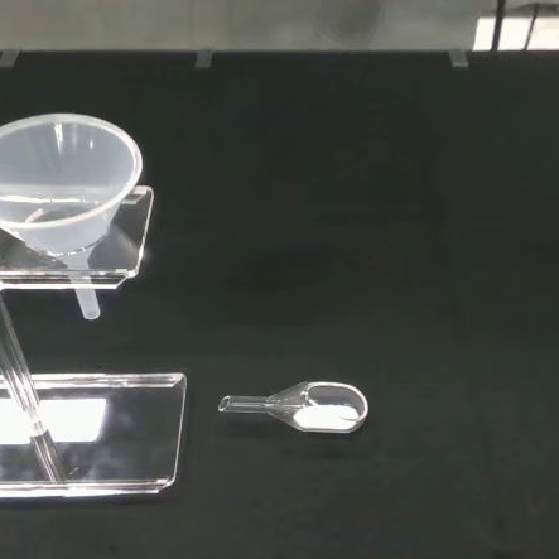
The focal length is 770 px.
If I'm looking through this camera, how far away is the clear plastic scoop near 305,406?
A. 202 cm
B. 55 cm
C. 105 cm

B. 55 cm

